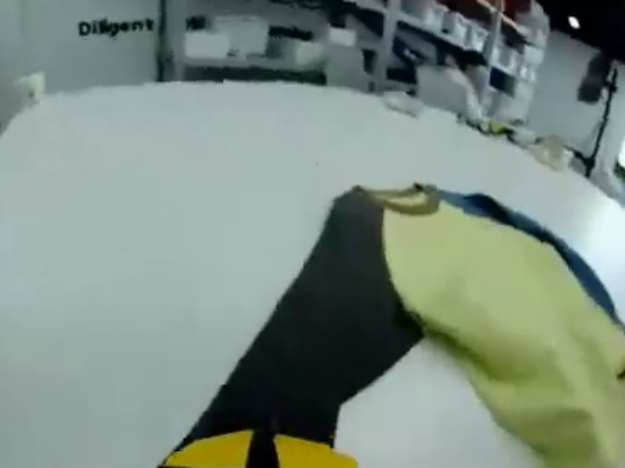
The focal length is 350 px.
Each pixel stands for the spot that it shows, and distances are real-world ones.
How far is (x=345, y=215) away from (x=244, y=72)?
8.020 feet

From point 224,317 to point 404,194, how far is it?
32.5 cm

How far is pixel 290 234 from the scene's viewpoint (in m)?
0.34

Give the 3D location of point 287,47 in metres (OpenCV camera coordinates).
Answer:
(-0.129, -1.329, 2.261)

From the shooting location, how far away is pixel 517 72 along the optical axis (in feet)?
11.55

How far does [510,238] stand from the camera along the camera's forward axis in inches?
16.63

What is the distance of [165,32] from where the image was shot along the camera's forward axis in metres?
2.04

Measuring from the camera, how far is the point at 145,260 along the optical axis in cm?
25.8

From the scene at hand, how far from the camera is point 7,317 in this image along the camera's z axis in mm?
173

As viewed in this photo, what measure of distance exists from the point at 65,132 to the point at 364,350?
1.857 feet

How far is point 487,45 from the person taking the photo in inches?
119.38

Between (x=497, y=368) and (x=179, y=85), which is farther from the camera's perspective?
(x=179, y=85)

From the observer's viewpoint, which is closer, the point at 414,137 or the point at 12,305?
the point at 12,305

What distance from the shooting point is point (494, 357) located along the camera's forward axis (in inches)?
8.85

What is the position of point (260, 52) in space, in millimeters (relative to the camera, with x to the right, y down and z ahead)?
(-309, -1266, 2203)

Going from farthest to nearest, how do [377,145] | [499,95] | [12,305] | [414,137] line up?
[499,95] → [414,137] → [377,145] → [12,305]

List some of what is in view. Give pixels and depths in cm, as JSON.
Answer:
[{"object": "dark sleeve", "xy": [300, 362], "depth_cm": 20.4}, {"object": "garment", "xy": [500, 328], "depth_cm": 23.8}, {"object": "white bench", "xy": [100, 278], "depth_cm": 23.0}]

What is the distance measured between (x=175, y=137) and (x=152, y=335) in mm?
380
